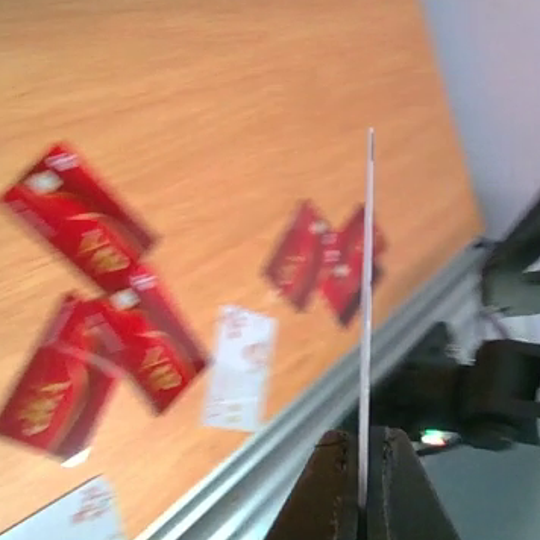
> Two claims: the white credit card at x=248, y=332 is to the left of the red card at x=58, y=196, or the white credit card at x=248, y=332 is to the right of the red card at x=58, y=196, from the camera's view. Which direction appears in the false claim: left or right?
Left.
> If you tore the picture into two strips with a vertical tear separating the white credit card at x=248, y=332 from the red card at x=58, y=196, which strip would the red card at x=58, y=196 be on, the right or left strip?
Left.
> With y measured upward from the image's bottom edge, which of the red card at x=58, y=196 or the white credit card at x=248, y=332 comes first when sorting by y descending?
The red card.
